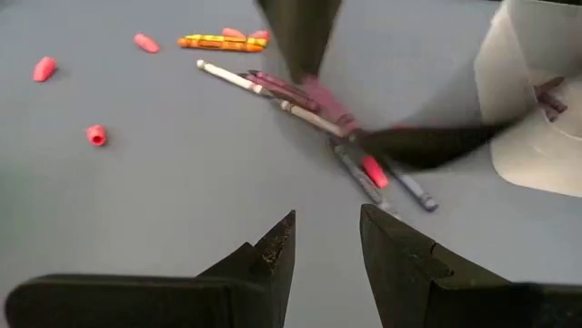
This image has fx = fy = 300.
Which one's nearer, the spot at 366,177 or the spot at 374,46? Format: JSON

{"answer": "spot at 366,177"}

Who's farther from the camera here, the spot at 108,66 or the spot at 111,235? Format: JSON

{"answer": "spot at 108,66"}

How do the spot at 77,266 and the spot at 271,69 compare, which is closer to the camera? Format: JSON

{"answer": "spot at 77,266"}

